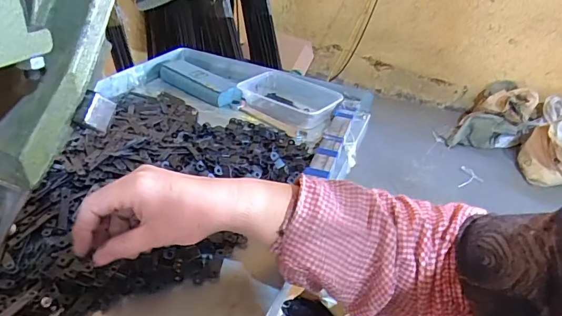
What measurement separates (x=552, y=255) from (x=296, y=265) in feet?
0.612

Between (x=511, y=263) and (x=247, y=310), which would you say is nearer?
(x=511, y=263)

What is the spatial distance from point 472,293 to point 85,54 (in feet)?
1.082

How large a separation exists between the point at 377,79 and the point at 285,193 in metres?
2.633

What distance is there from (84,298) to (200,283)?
98 mm

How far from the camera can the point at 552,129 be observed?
209.7 cm

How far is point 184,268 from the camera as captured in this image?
0.398 meters

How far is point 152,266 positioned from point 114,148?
0.626 ft

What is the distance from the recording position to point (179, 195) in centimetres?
33.3

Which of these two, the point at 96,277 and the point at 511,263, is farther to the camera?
the point at 96,277

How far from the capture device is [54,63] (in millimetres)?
231

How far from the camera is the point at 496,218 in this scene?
1.126ft

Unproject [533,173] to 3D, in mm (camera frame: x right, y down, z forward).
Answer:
(1309, 80, 2144)

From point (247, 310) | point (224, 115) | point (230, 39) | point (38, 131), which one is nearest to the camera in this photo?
point (38, 131)

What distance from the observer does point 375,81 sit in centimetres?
285.3

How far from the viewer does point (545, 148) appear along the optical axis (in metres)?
2.138

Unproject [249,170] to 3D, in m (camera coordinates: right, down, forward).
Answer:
(-0.039, 0.015, 0.514)

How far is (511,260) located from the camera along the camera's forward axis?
30.5 cm

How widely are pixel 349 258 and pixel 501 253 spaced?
0.390ft

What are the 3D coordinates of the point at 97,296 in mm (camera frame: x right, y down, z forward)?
(-159, 119, 357)

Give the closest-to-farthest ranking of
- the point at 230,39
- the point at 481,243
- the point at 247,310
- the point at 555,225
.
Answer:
the point at 555,225, the point at 481,243, the point at 247,310, the point at 230,39

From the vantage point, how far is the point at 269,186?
1.233 ft

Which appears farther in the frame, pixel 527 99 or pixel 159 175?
pixel 527 99
